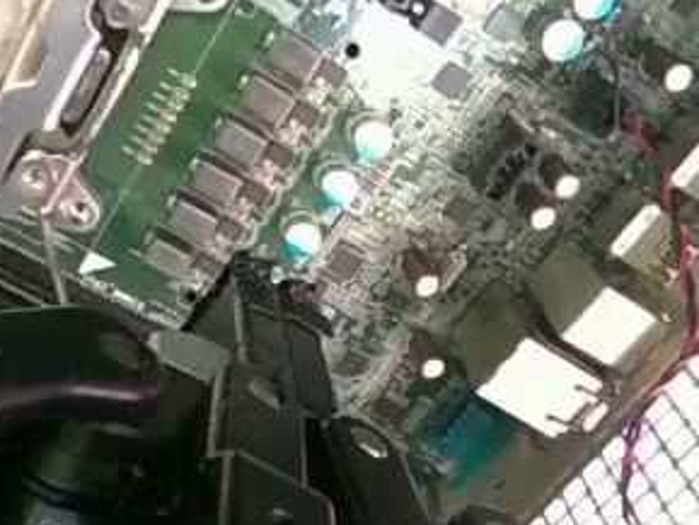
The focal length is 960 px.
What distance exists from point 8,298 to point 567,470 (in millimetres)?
132

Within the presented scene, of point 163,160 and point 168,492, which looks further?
point 163,160

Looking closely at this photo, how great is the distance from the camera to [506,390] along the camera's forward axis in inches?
8.32

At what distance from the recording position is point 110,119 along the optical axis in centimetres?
20.5

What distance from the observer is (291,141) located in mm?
211

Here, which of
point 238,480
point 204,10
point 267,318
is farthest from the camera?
point 204,10

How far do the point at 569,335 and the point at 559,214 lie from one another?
3.0cm

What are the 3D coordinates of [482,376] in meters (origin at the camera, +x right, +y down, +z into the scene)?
(0.028, 0.025, 0.213)

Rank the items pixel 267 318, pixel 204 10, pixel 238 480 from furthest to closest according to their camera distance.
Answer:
pixel 204 10, pixel 267 318, pixel 238 480

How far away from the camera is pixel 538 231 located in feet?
0.746

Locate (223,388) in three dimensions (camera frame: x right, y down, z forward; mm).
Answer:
(-15, 15, 117)

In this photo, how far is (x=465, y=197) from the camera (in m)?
0.223

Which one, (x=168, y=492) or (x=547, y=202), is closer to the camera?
(x=168, y=492)

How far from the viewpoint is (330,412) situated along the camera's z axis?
0.130 meters

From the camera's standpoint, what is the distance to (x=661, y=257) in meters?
0.216

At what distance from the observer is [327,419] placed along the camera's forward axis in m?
0.128

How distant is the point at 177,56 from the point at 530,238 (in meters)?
0.089

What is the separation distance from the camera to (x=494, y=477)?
23.4 cm

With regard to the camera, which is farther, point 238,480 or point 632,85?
point 632,85

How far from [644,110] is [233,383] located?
133 millimetres

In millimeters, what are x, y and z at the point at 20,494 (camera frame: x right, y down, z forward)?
(-36, 26, 101)

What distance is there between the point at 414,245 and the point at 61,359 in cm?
13.5
